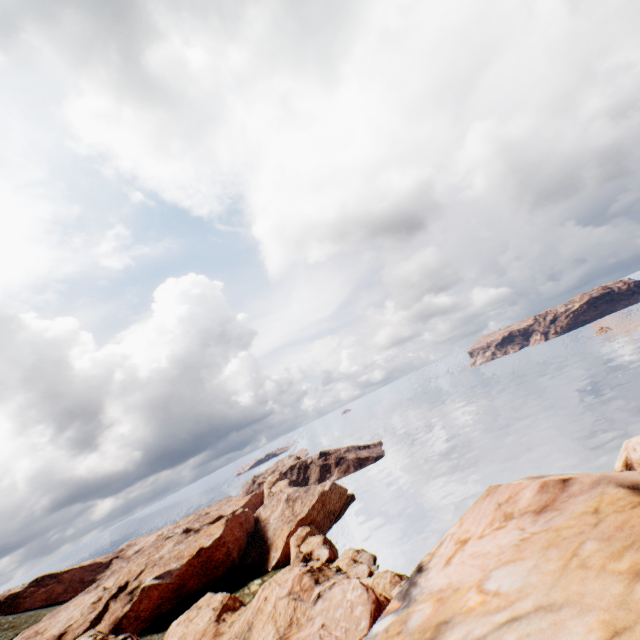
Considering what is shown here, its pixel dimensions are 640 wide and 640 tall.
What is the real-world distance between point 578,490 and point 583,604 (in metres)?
2.31

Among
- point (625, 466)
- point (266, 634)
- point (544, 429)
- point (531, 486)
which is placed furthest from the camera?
point (544, 429)

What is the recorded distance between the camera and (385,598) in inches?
1357

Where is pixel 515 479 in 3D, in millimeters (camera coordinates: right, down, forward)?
(33182, 27071, 54312)

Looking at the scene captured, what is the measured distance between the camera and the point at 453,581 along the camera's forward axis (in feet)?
14.6

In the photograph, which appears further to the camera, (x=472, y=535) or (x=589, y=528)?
(x=472, y=535)

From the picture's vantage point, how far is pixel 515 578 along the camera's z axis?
11.2ft

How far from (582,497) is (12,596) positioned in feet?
377

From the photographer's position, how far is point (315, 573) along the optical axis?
36750mm

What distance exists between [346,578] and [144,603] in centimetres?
3749

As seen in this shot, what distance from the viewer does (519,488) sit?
18.4 ft

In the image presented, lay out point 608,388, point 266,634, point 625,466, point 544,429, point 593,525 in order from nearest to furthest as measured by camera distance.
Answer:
point 593,525 < point 625,466 < point 266,634 < point 544,429 < point 608,388

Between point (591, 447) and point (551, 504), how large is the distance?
218 feet

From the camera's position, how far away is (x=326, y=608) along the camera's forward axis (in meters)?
32.1

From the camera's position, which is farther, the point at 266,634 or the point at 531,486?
the point at 266,634

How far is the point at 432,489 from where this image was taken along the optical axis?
65562 millimetres

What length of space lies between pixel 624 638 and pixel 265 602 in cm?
4650

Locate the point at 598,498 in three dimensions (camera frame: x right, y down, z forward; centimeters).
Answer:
(322, 206, 370)

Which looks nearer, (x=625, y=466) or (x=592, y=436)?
(x=625, y=466)

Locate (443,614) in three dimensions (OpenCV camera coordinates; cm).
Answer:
(146, 348, 379)

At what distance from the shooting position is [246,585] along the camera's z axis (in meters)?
55.8

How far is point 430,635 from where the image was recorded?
3566mm

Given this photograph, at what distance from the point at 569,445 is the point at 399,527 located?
110ft
